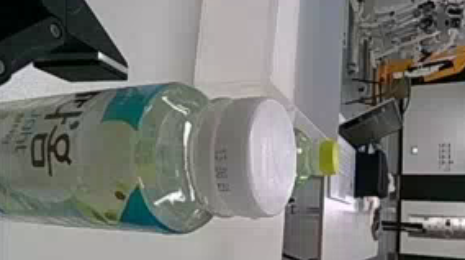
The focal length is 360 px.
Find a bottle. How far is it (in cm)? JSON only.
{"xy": [148, 157], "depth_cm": 11.0}
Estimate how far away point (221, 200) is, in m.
0.112
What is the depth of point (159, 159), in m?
0.110
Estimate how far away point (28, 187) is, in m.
0.127
